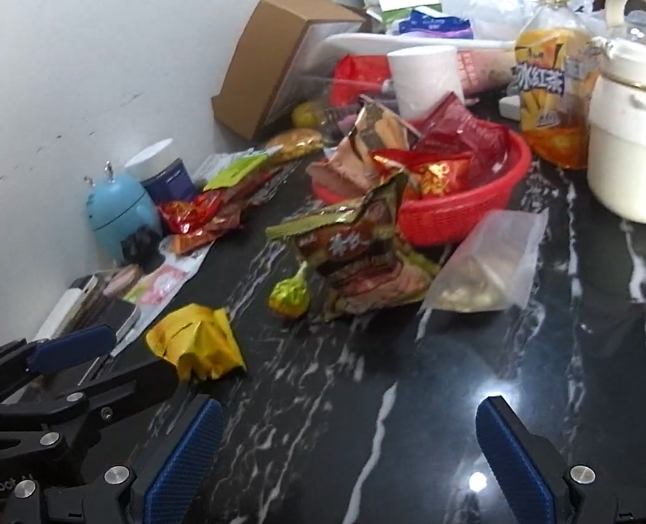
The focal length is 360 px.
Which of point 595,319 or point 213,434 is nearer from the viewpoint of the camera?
point 213,434

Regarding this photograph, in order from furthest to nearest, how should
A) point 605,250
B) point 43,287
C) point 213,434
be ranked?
point 43,287, point 605,250, point 213,434

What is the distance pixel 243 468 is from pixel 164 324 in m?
0.119

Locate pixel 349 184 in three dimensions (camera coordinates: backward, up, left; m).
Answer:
(-0.276, 0.060, -0.020)

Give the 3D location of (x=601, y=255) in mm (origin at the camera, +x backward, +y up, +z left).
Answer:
(-212, 11, -206)

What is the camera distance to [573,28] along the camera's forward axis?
0.744 ft

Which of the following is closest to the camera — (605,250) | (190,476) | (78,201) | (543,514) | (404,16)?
(543,514)

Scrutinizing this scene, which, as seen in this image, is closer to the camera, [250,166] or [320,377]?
[320,377]

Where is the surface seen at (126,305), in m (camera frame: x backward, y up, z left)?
(-0.327, -0.039, 0.200)

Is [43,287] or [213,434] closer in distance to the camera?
[213,434]

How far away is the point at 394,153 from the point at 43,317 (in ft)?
1.415

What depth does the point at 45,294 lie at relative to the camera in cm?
35.0

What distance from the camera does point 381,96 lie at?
1.579ft

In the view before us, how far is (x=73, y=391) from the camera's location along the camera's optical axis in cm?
10.5

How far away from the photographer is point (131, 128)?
44.8 cm

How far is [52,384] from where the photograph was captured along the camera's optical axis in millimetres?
281

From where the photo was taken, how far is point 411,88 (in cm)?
33.6

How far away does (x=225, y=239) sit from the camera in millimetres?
382

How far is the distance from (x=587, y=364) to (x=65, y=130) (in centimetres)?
56.8

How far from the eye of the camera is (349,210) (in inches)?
7.82

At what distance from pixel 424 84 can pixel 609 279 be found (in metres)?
0.249

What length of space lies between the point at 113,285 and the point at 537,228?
0.413 meters

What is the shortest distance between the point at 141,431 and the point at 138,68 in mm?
492
